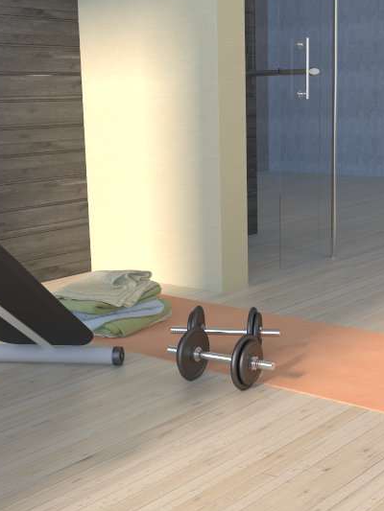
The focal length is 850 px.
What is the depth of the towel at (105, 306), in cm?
340.3
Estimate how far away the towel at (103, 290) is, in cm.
339.2
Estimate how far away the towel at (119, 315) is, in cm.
340.3
